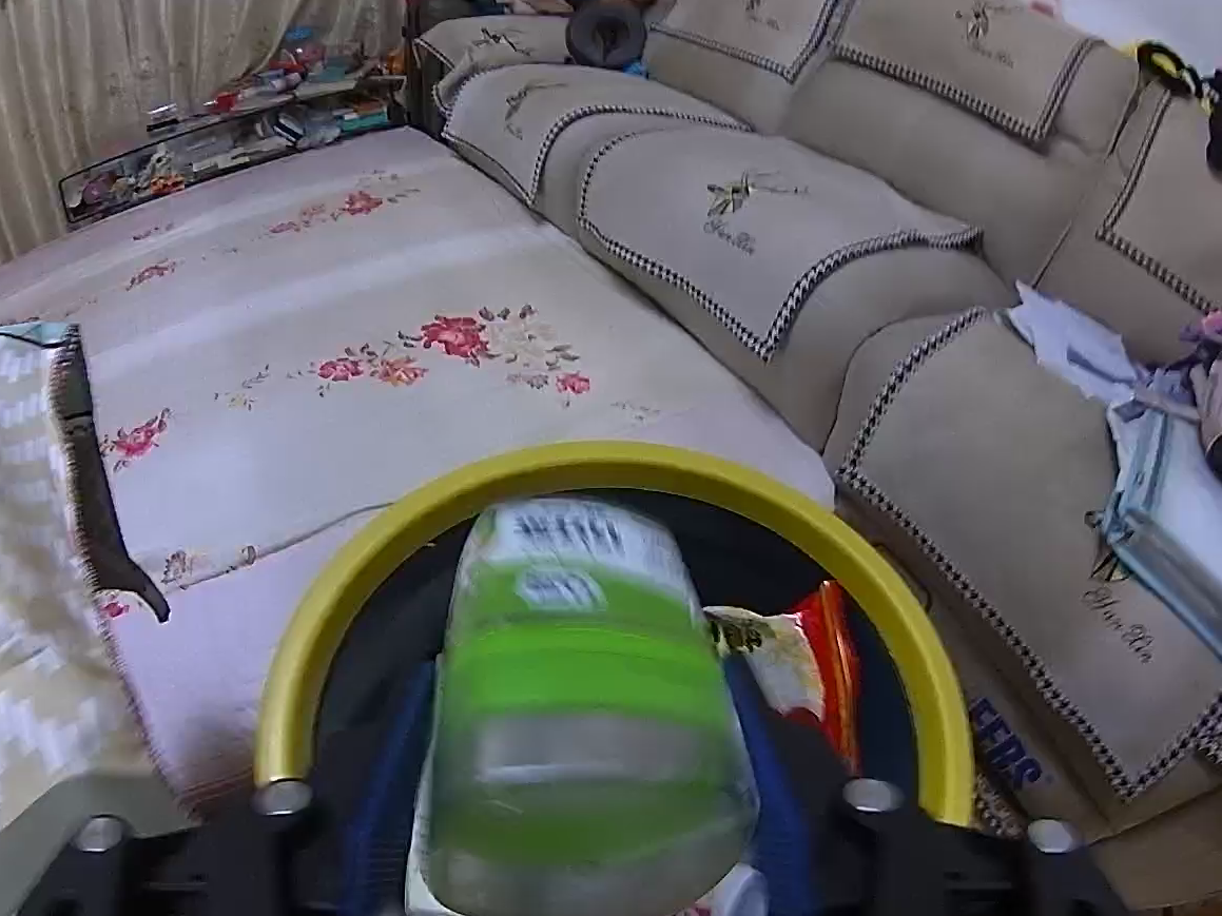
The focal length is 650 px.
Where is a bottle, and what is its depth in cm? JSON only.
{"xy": [593, 783], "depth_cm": 7.9}
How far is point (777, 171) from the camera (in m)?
0.988
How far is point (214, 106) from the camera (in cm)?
171.6
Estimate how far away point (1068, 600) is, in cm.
55.9
